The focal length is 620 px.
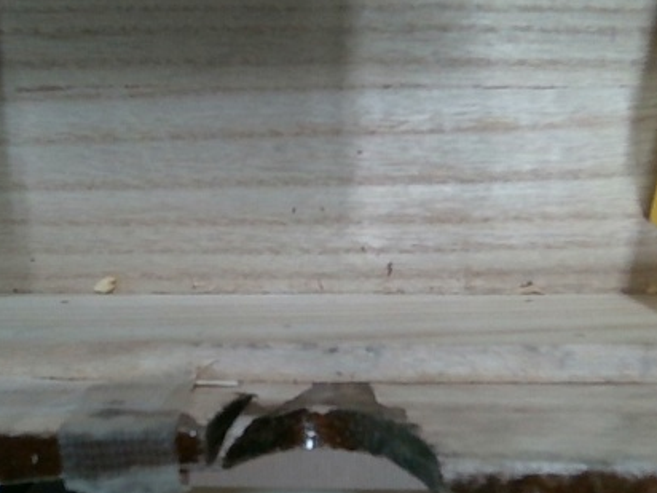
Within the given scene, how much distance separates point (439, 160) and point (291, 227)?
47mm

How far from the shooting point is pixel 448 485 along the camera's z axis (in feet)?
0.298

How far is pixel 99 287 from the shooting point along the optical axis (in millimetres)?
182

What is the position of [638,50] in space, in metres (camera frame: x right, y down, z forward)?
(0.086, -0.054, 0.172)

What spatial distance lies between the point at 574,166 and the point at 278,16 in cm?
9.4

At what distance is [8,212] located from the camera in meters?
0.178

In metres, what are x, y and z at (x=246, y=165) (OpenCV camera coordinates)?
(-0.024, -0.023, 0.176)

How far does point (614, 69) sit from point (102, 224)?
0.152 m

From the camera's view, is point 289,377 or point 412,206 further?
point 412,206

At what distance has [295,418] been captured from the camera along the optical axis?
10.3 cm

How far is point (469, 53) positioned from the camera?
0.171 metres

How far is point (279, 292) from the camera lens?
7.23 inches

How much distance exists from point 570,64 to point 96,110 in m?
0.134

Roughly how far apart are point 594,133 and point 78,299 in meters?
0.155

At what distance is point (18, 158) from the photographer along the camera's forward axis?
175 millimetres

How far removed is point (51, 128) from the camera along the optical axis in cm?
17.3

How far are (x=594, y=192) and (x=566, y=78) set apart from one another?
3.3cm

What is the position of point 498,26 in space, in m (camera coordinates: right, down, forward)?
(0.047, -0.061, 0.170)

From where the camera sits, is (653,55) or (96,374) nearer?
(96,374)

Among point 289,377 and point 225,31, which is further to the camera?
point 225,31

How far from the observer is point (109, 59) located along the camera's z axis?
0.169m
